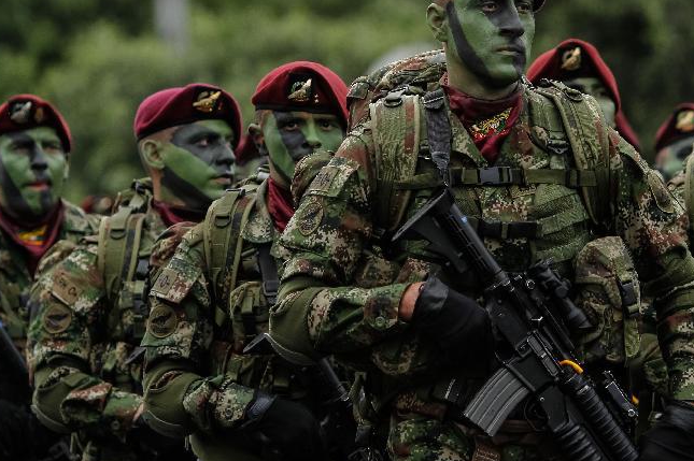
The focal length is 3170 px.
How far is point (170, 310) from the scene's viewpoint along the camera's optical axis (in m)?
12.8

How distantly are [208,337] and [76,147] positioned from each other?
37206 millimetres

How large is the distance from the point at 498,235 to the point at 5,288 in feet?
22.5

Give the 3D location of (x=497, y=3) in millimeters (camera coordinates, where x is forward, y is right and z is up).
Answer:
(10950, 519, 783)

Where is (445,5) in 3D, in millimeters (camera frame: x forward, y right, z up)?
(11087, 346, 785)

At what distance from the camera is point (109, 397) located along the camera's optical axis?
14.0m

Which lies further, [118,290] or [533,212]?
[118,290]

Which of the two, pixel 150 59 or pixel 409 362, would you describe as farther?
pixel 150 59

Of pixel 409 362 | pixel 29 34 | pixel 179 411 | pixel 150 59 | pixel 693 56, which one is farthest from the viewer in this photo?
pixel 29 34

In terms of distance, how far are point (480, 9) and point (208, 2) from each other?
61280 millimetres

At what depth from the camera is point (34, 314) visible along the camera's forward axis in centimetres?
1478

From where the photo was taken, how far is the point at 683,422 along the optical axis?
10.4 m

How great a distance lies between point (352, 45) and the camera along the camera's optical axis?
175ft

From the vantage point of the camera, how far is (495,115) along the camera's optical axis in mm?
10929

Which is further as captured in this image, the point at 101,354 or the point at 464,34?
the point at 101,354

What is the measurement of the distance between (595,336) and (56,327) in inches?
176

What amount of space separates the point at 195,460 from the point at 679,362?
151 inches

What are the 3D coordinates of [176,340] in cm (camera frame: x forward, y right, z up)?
(1271, -68, -44)

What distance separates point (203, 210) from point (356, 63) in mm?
37120

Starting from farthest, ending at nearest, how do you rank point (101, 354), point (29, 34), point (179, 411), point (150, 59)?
point (29, 34) > point (150, 59) > point (101, 354) > point (179, 411)

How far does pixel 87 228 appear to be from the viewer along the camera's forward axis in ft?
57.3

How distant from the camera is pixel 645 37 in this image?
4167 cm

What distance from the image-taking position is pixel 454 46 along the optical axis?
433 inches
